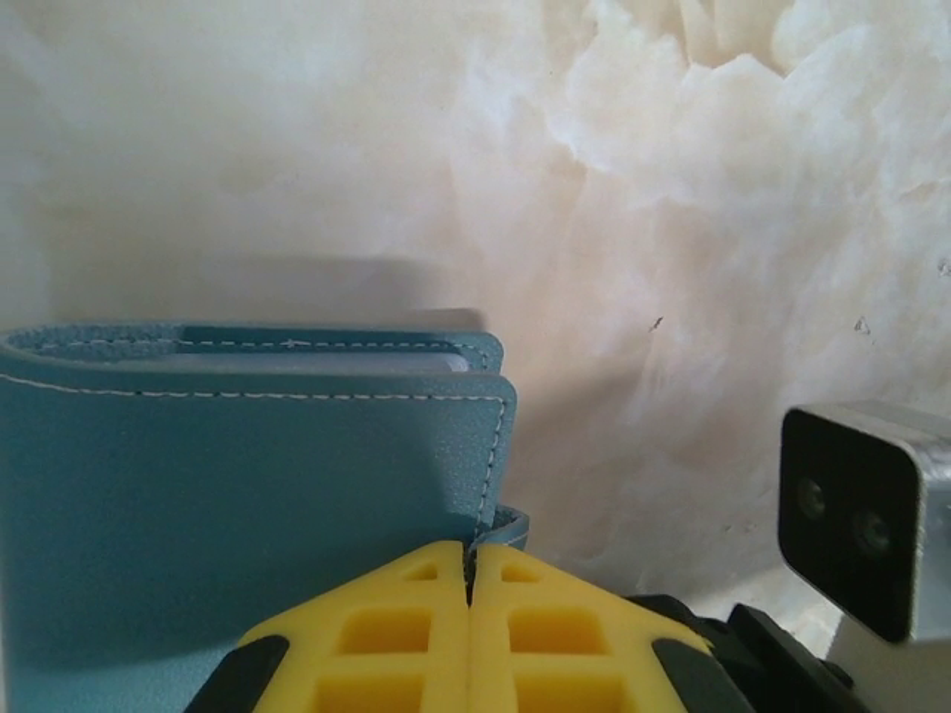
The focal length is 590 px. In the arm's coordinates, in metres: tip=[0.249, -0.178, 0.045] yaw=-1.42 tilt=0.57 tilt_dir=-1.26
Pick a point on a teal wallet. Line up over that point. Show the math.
Teal wallet: at (202, 476)
Where the gripper would land: (383, 478)
Gap right in the image: about -0.035 m
Gap up in the image: about 0.024 m
Image right, in the arm's axes = (cos(yaw), sin(yaw)) = (cos(-1.42), sin(-1.42)) = (0.150, -0.989)
Image up, in the arm's axes = (-sin(yaw), cos(yaw)) = (0.989, 0.150)
Move = gap right * image right + gap up * image up = -0.035 * (0.150, -0.989) + 0.024 * (0.989, 0.150) = (0.018, 0.038) m
New position = tip + move = (0.249, -0.178) + (0.018, 0.038) = (0.267, -0.140) m
Distance to move = sqrt(0.018^2 + 0.038^2) = 0.042 m
Lined up before the move (within 0.02 m)? 0.042 >= 0.02, so no
